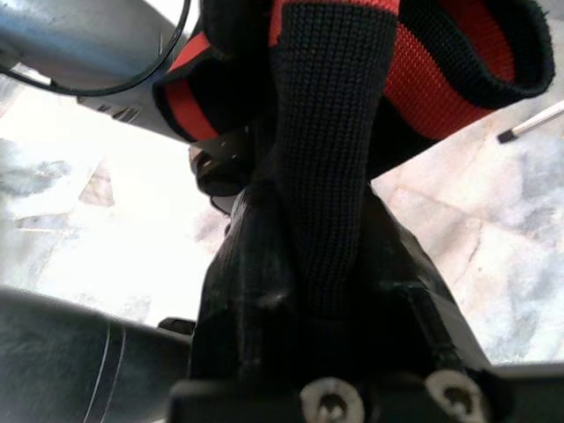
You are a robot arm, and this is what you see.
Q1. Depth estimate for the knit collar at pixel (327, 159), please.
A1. From the lens, the knit collar at pixel (327, 159) is about 59 mm away.

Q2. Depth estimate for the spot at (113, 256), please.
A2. From the lens, the spot at (113, 256) is about 824 mm away.

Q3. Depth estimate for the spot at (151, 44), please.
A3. From the lens, the spot at (151, 44) is about 268 mm away.

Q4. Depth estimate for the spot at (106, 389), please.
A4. From the lens, the spot at (106, 389) is about 211 mm away.

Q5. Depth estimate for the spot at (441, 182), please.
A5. From the lens, the spot at (441, 182) is about 799 mm away.

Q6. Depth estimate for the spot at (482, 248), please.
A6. From the lens, the spot at (482, 248) is about 748 mm away.

